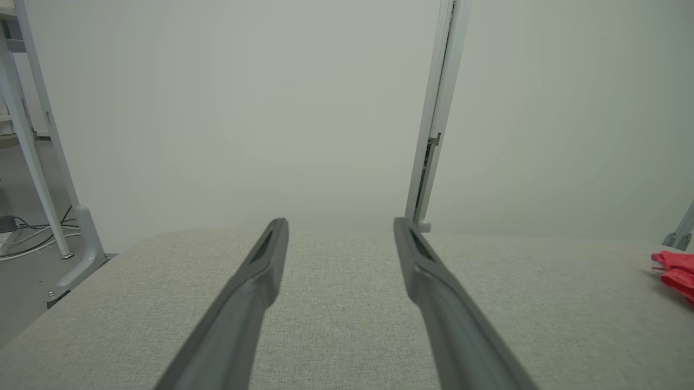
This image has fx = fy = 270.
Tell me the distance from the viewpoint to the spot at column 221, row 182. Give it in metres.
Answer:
Roughly 0.74 m from the viewpoint.
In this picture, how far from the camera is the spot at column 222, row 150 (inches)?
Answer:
Looks like 28 in.
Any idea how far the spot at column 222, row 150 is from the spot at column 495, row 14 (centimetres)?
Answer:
Looks like 76 cm.
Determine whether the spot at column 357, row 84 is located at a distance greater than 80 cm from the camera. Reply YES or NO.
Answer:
NO
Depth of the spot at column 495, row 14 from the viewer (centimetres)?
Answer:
It's 61 cm away.
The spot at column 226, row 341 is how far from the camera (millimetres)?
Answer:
The camera is 61 mm from the spot at column 226, row 341.
